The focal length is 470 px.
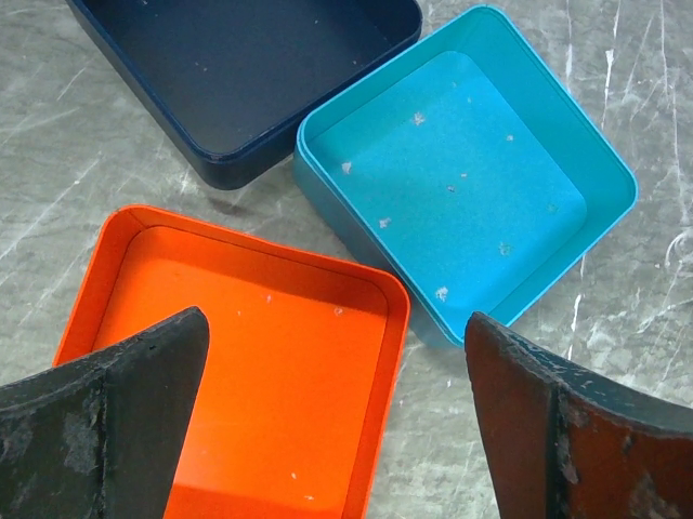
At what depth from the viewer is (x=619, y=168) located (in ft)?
1.079

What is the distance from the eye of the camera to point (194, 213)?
32.6cm

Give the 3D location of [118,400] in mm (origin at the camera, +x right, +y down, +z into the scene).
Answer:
(-45, 28, 93)

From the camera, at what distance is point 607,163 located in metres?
0.336

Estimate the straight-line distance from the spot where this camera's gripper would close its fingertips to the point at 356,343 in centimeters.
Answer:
18.4

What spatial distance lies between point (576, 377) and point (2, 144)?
36.7cm

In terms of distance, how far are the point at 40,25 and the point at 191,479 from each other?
1.080 ft

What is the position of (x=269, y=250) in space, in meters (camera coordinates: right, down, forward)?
(-0.049, -0.006, 0.301)

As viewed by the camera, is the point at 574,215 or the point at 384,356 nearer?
the point at 384,356

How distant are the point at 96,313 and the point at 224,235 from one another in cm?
9.3

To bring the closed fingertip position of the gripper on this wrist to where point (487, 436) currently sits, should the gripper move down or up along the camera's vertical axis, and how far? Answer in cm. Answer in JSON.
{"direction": "down", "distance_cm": 2.9}

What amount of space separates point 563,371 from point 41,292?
0.318m

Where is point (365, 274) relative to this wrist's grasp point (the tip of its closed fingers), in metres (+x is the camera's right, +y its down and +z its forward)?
(0.016, -0.009, 0.150)

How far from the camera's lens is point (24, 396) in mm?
78

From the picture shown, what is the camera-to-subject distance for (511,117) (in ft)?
1.250

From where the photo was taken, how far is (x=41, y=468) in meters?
0.070

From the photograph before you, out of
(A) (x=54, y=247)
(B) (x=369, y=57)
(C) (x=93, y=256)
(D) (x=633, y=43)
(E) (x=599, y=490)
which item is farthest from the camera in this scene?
(D) (x=633, y=43)

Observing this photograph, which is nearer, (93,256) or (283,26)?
(93,256)

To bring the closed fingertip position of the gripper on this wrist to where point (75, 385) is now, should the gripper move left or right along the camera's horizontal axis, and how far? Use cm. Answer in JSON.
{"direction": "left", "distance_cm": 4.5}

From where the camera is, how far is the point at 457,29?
34.4cm

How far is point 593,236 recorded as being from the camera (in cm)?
32.4

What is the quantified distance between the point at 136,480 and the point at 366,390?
235 mm

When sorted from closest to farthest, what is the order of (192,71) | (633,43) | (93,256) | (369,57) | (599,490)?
(599,490) → (93,256) → (192,71) → (369,57) → (633,43)

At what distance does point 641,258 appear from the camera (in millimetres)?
383

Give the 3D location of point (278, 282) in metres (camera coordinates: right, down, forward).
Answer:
(-0.047, 0.016, 0.325)

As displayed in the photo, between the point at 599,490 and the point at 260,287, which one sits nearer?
the point at 599,490

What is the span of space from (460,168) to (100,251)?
0.258 metres
